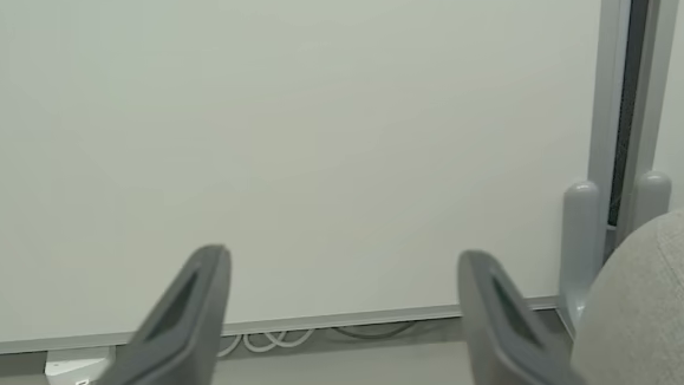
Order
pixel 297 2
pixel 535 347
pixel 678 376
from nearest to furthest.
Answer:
pixel 535 347, pixel 678 376, pixel 297 2

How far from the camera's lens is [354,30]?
60.3 cm

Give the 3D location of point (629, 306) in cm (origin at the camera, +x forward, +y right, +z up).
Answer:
(37.4, 19.0, -7.6)

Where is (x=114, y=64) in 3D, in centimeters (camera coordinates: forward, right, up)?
(62.6, -24.4, 13.6)

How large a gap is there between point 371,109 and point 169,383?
57.3cm

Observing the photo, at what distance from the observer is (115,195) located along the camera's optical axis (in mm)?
693

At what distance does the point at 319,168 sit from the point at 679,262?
399 millimetres

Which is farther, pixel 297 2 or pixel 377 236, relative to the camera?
pixel 377 236

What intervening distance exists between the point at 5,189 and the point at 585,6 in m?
0.68

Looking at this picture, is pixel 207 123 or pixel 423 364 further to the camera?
pixel 423 364

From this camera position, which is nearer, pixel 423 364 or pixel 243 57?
pixel 243 57

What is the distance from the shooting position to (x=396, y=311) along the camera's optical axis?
75.7 centimetres

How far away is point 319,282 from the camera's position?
740 mm

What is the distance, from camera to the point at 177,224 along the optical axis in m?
0.71

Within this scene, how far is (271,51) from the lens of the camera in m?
0.61

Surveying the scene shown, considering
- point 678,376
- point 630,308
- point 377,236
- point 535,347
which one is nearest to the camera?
point 535,347

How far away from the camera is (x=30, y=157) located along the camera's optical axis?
67.6 centimetres

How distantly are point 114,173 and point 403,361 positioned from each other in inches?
17.66

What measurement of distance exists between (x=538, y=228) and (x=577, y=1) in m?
0.26

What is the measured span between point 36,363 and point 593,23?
0.90 meters

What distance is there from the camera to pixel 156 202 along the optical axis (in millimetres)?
695

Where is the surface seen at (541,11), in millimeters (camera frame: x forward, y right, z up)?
(588, 199, 181)

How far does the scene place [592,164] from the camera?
66.1 centimetres
